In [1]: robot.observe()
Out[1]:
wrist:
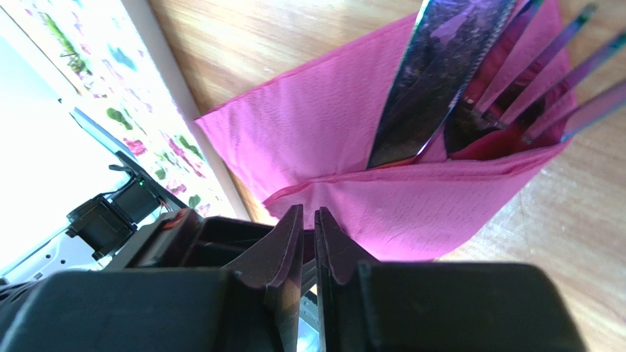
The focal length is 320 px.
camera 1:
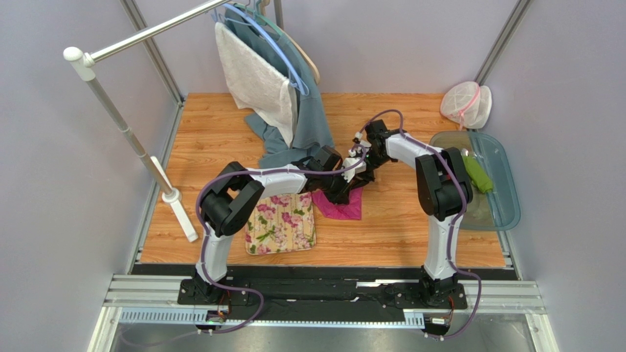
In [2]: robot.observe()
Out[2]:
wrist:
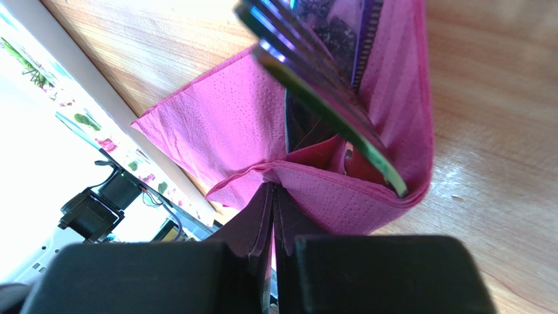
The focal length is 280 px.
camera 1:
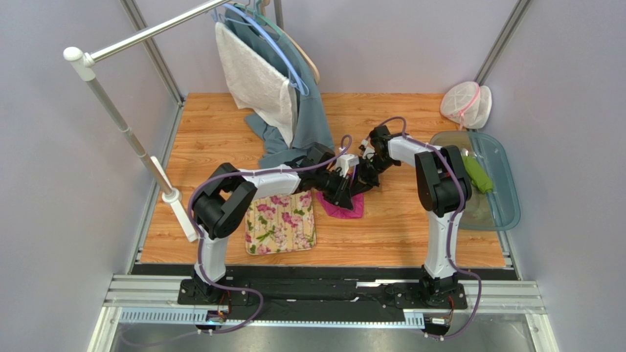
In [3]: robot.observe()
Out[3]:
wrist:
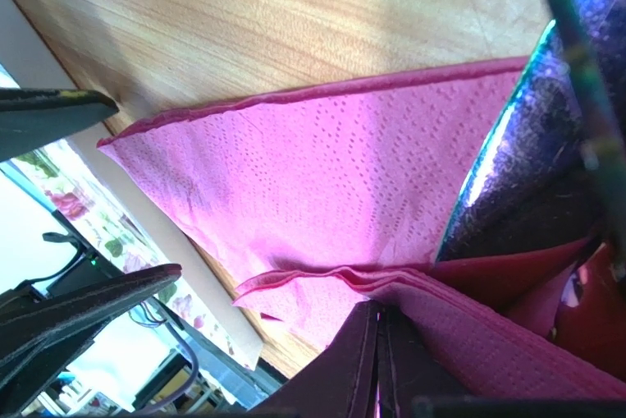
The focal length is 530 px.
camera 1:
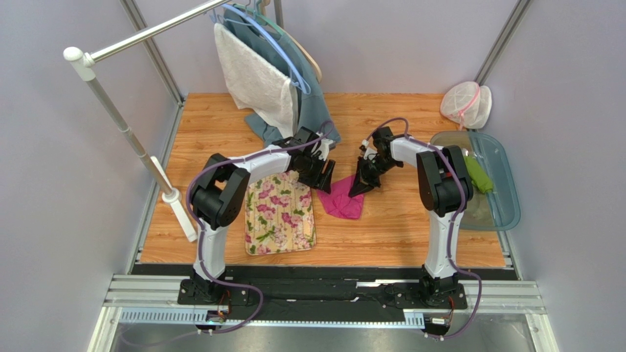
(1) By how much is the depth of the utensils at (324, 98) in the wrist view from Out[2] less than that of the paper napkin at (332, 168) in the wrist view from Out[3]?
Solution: 3.6 cm.
